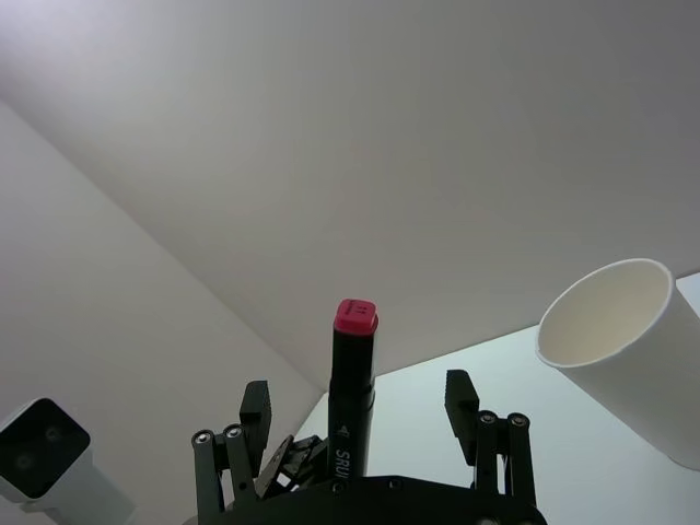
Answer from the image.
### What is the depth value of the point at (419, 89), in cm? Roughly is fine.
40

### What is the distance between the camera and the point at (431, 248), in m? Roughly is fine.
0.52

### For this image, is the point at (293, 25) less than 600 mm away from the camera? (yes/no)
yes

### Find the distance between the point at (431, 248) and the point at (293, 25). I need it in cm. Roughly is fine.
28

